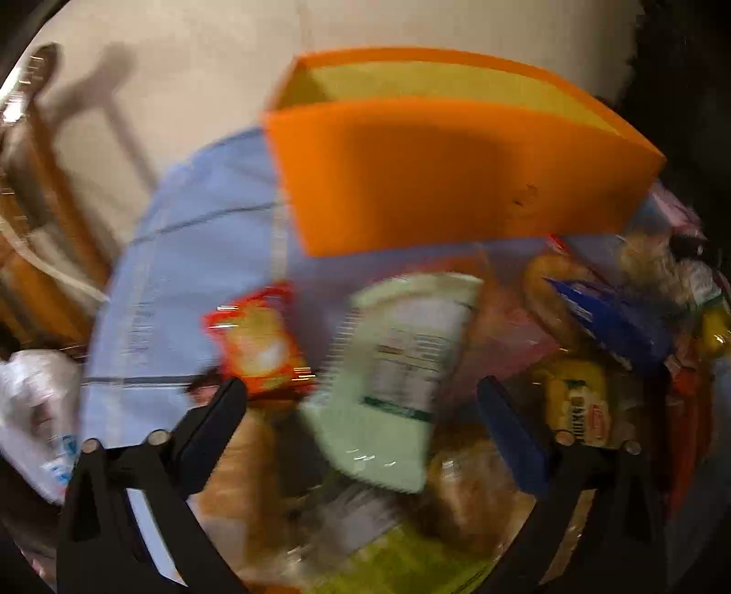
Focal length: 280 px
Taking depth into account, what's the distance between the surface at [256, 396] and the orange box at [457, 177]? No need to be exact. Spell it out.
Seventeen centimetres
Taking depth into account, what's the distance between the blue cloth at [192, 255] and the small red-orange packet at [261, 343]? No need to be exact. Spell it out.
Fourteen centimetres
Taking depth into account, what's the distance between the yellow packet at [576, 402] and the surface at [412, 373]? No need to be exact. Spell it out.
Ten centimetres
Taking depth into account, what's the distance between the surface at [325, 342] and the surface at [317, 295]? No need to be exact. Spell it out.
Four centimetres
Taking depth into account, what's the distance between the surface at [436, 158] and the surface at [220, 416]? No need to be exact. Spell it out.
Sixteen centimetres
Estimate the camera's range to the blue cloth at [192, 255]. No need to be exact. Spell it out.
Twenty-two centimetres
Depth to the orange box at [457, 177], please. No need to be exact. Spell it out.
Sixteen centimetres
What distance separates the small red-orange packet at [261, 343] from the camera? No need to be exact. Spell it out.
Fourteen centimetres
